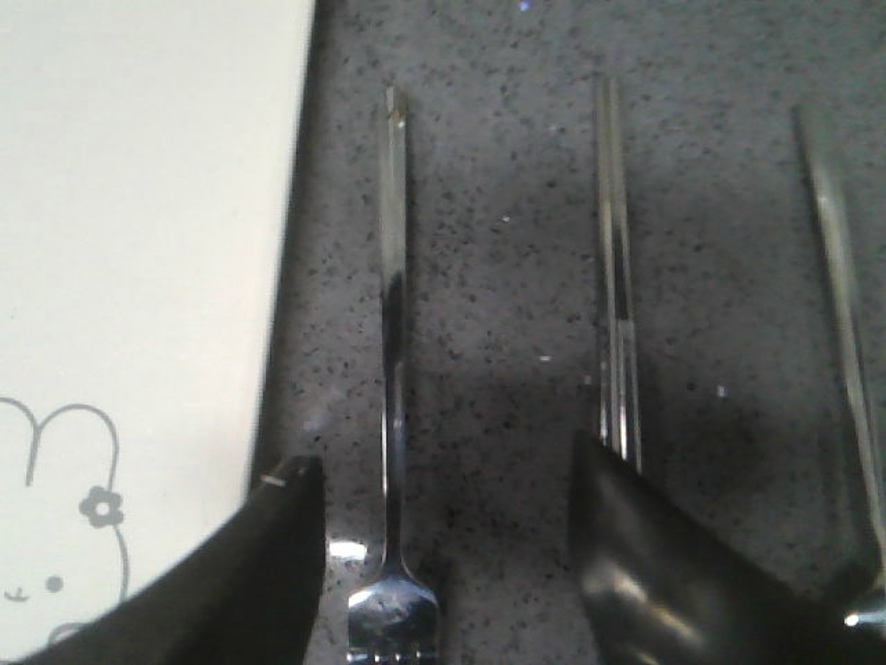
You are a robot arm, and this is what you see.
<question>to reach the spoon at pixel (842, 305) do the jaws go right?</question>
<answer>Yes.</answer>
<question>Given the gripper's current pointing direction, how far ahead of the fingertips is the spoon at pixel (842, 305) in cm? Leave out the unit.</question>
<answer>9.8</answer>
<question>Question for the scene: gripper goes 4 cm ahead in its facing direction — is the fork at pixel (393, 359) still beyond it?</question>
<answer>Yes.</answer>
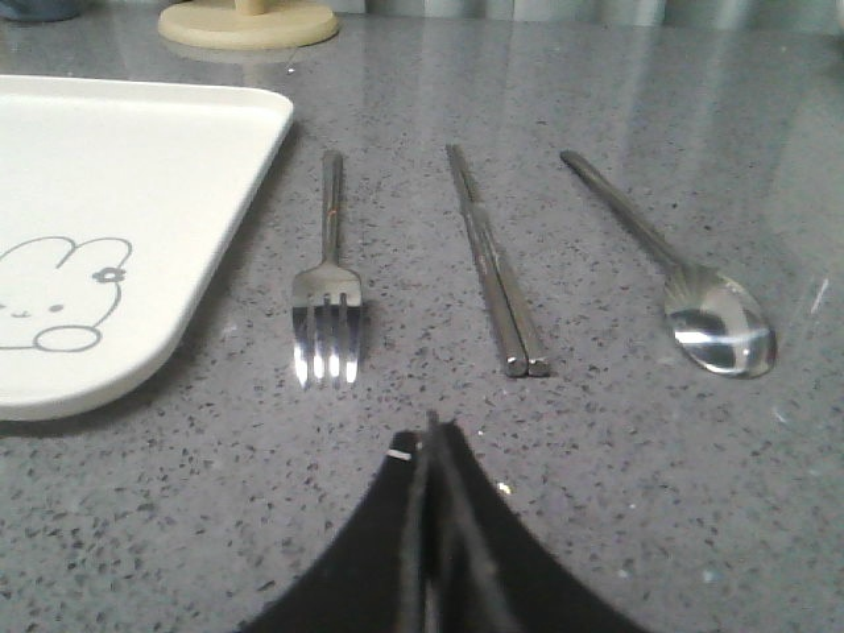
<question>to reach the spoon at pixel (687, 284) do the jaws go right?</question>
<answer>Yes.</answer>
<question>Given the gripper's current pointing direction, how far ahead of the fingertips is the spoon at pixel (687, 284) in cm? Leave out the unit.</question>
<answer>14.5</answer>
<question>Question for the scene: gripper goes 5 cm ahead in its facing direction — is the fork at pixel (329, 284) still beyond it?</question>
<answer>Yes.</answer>
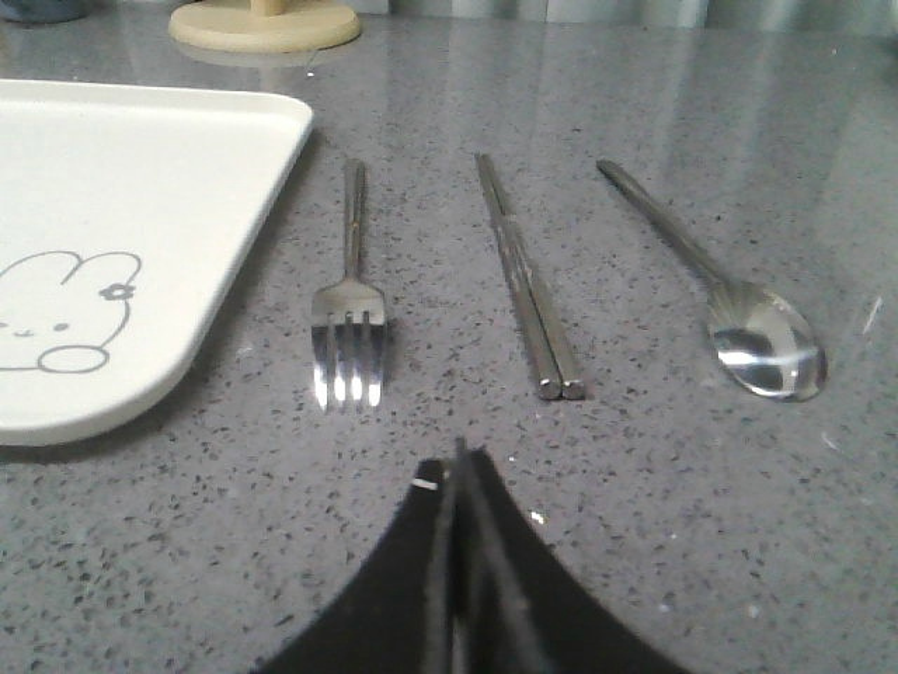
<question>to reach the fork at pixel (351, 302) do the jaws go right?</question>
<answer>No.</answer>
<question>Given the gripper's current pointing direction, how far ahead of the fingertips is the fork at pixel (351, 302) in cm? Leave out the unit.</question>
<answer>11.7</answer>
